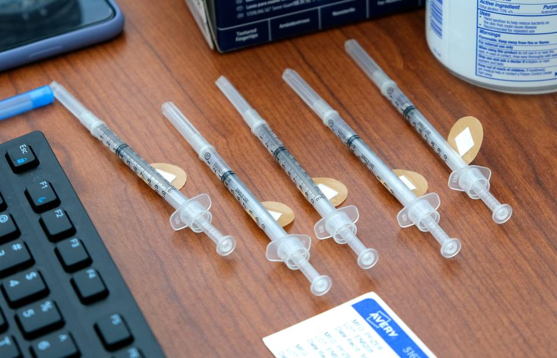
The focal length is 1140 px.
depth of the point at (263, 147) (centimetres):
60.1
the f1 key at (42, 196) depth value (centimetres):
53.7
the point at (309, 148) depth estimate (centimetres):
59.8
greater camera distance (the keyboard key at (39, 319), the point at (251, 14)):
point at (251, 14)
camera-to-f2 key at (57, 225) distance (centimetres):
52.5
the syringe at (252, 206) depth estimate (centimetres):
56.0
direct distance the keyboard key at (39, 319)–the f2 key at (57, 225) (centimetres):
5.3
